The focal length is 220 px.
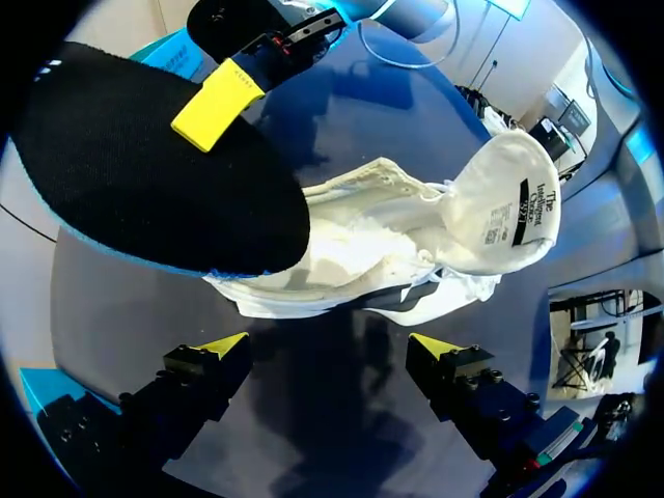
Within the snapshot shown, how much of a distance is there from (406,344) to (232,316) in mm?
172

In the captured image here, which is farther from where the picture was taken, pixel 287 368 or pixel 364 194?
pixel 287 368

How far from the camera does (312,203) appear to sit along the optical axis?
0.485 feet

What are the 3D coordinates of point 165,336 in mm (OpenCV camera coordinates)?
(-179, 90, 177)

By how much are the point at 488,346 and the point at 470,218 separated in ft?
0.636

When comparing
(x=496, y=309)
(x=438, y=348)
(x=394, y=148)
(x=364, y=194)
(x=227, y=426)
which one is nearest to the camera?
(x=438, y=348)

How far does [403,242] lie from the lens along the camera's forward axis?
7.70 inches

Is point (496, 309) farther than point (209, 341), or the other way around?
point (496, 309)

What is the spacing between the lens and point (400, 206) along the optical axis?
0.150m

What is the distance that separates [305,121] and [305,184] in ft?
0.368

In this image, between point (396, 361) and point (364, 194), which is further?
point (396, 361)

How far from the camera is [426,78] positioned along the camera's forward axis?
35.4 centimetres

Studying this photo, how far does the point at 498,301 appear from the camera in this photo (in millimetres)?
215

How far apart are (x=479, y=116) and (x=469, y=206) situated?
2276 millimetres

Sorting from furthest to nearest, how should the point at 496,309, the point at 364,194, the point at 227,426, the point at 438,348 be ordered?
the point at 496,309
the point at 227,426
the point at 364,194
the point at 438,348

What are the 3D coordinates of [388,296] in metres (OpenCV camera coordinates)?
(0.039, 0.028, 0.143)

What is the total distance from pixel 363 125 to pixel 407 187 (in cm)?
21.3

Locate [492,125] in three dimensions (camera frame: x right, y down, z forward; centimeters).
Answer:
(152.4, -121.5, 136.6)

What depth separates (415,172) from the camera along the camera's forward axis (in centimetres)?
25.5

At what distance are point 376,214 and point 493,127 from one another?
7.358 ft

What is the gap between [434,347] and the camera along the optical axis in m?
0.086

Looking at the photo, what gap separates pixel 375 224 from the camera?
0.185 meters

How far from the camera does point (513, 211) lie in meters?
0.076
